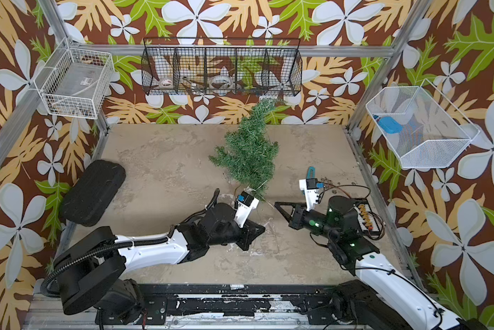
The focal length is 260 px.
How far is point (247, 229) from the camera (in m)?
0.685
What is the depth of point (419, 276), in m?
0.867
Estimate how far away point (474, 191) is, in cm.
66.8
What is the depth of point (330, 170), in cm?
108.3
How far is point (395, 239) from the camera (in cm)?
92.9
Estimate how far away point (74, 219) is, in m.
0.893
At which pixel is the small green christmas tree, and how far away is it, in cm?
(248, 154), 79.0 cm
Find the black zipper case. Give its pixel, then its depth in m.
(96, 185), 0.956 m
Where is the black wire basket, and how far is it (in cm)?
(214, 66), 98.6 cm
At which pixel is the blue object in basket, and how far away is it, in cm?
(391, 125), 87.4 cm
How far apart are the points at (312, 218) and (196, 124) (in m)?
0.721
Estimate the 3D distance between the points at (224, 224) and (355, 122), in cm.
94.8
